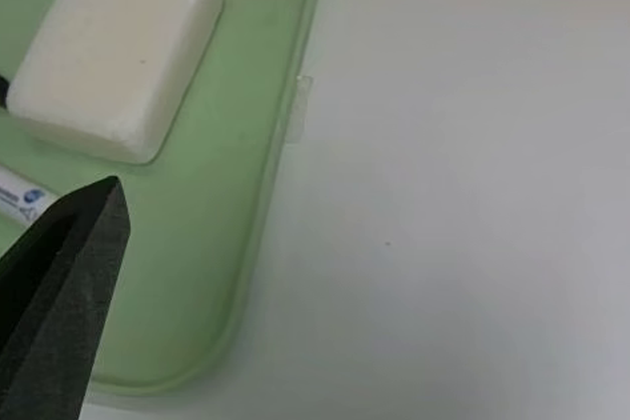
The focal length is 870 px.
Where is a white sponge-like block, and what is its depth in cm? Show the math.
Position in the image: (101, 80)
Endpoints: (47, 15), (191, 81)
Span in the image = sqrt((191 - 47)**2 + (81 - 15)**2) = 158 px
True span ~ 6.2 cm
Depth = focal length * true span / span in the image = 870 * 6.2 / 158 = 34.1 cm
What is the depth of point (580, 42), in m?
0.346
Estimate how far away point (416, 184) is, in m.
0.329
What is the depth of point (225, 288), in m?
0.319
